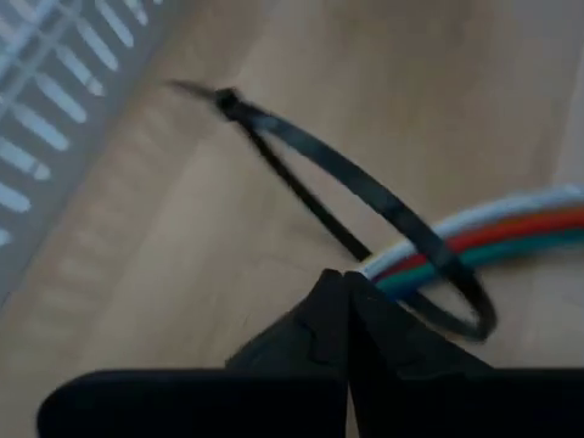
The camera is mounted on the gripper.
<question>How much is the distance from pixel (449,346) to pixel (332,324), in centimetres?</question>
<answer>2.1 centimetres</answer>
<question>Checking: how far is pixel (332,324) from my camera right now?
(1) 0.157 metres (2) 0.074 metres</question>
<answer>2</answer>
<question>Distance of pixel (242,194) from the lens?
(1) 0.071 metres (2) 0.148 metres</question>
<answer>2</answer>
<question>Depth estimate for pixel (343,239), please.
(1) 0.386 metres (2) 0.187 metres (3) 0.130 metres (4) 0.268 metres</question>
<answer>3</answer>
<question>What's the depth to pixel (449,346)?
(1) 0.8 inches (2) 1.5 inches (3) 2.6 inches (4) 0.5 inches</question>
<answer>3</answer>
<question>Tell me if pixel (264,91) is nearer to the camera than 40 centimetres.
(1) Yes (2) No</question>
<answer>1</answer>
